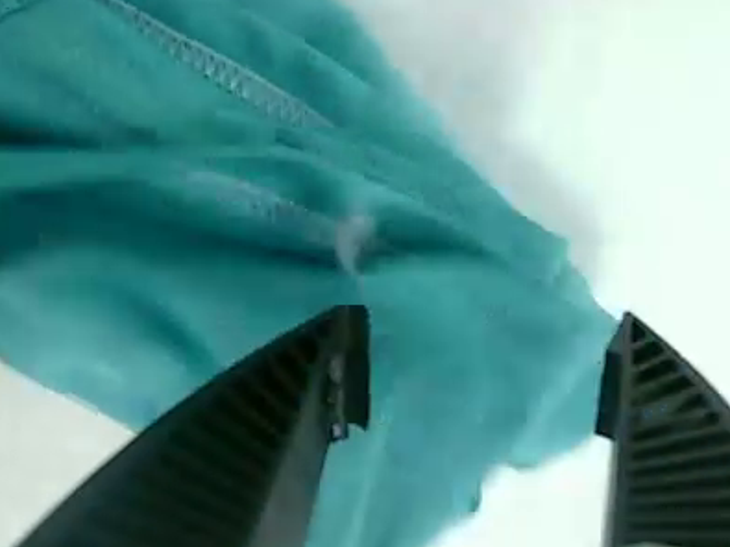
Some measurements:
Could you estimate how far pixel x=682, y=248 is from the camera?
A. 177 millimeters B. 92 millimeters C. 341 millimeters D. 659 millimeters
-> A
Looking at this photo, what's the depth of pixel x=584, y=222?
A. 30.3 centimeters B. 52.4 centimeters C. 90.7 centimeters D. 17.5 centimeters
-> D
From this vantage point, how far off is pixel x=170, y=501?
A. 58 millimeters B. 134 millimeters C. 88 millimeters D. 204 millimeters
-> C
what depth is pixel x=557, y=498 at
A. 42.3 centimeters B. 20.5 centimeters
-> B
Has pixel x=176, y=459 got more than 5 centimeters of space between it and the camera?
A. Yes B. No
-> A
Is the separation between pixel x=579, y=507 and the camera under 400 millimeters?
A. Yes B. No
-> A
